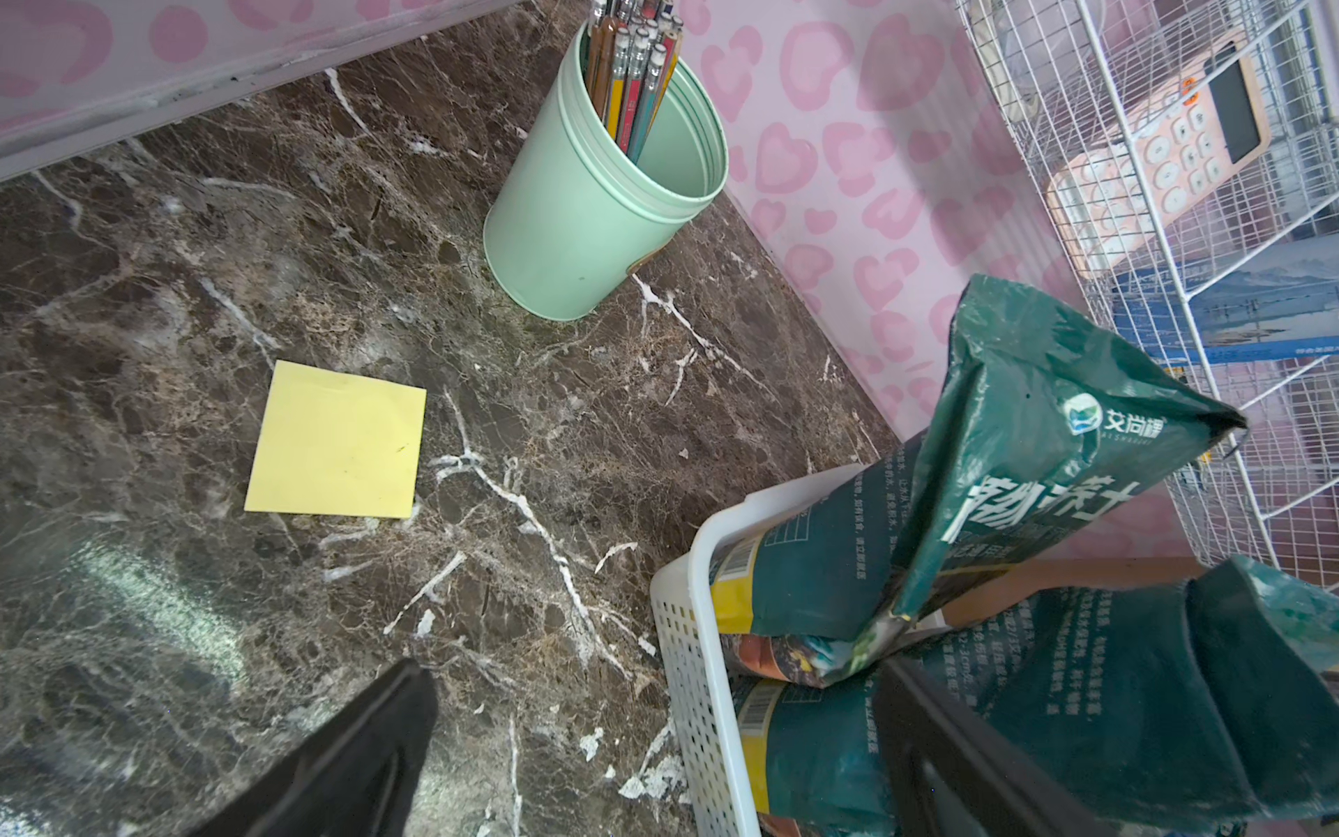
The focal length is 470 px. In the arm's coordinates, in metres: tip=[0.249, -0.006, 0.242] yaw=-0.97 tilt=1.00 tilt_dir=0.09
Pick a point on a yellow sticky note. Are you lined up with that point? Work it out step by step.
Yellow sticky note: pixel (341, 428)
Where the gripper would land if lowered straight down: (413, 633)
Error right in the picture: about -0.056 m
Error up in the picture: about 0.105 m
Picture right, in the arm's axes = (cos(yaw), sin(yaw)) = (cos(-0.97), sin(-0.97)) = (0.565, -0.825)
Picture up, in the arm's axes = (-sin(yaw), cos(yaw)) = (0.825, 0.565)
Move = error right * picture right + error up * picture up = -0.056 * (0.565, -0.825) + 0.105 * (0.825, 0.565) = (0.055, 0.106) m
New position = tip + move = (0.249, -0.006) + (0.055, 0.106) = (0.304, 0.100) m
Distance to move = sqrt(0.055^2 + 0.106^2) = 0.119 m
Lined up (within 0.02 m)? 0.119 >= 0.02, so no
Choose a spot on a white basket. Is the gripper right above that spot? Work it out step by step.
White basket: pixel (681, 591)
Where the gripper would land if lowered straight down: (413, 633)
Error right in the picture: about 0.136 m
Error up in the picture: about 0.021 m
Picture right, in the arm's axes = (cos(yaw), sin(yaw)) = (cos(-0.97), sin(-0.97)) = (0.565, -0.825)
Picture up, in the arm's axes = (-sin(yaw), cos(yaw)) = (0.825, 0.565)
Move = error right * picture right + error up * picture up = 0.136 * (0.565, -0.825) + 0.021 * (0.825, 0.565) = (0.094, -0.100) m
New position = tip + move = (0.249, -0.006) + (0.094, -0.100) = (0.343, -0.106) m
Distance to move = sqrt(0.094^2 + (-0.100)^2) = 0.137 m
Lined up (within 0.02 m)? 0.137 >= 0.02, so no
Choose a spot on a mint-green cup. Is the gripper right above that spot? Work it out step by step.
Mint-green cup: pixel (583, 216)
Where the gripper would land if lowered straight down: (413, 633)
Error right in the picture: about 0.035 m
Error up in the picture: about 0.215 m
Picture right, in the arm's axes = (cos(yaw), sin(yaw)) = (cos(-0.97), sin(-0.97)) = (0.565, -0.825)
Picture up, in the arm's axes = (-sin(yaw), cos(yaw)) = (0.825, 0.565)
Move = error right * picture right + error up * picture up = 0.035 * (0.565, -0.825) + 0.215 * (0.825, 0.565) = (0.197, 0.093) m
New position = tip + move = (0.249, -0.006) + (0.197, 0.093) = (0.446, 0.087) m
Distance to move = sqrt(0.197^2 + 0.093^2) = 0.218 m
Lined up (within 0.02 m)? 0.218 >= 0.02, so no
